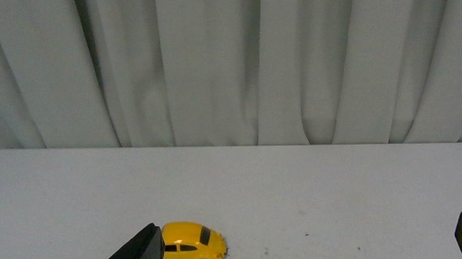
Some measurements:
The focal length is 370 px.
**fingers to the yellow beetle toy at 192,246 how far
[mm] Digits only.**
288

